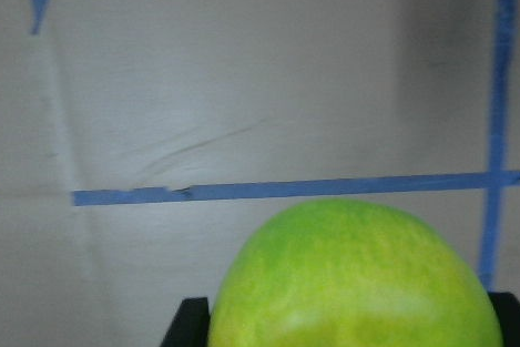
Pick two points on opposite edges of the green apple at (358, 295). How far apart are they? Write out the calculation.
Physical size ≈ 7.3 cm
Endpoints: (218, 295), (487, 295)
Size in the image = 487 − 218 = 269 px
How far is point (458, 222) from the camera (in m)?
0.30
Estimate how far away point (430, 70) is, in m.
0.27
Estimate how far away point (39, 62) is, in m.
0.28
